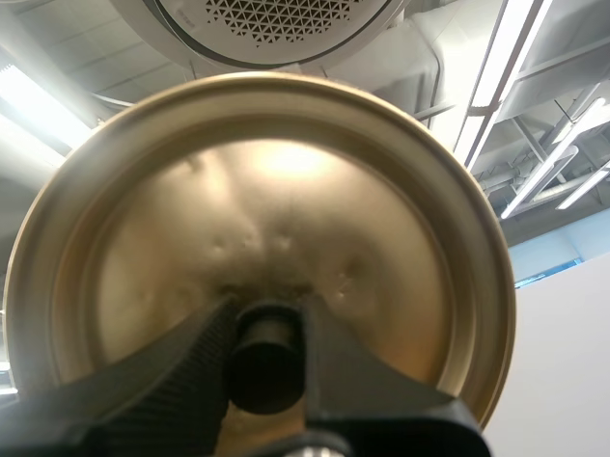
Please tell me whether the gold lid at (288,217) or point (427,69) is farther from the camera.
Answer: point (427,69)
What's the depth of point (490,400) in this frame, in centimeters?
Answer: 13.3 centimeters
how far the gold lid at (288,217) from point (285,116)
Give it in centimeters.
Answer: 3.4 centimeters
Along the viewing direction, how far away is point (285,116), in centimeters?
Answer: 12.4 centimeters
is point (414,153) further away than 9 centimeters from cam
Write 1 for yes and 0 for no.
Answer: 1
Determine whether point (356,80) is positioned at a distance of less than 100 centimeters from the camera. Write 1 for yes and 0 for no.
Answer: 0
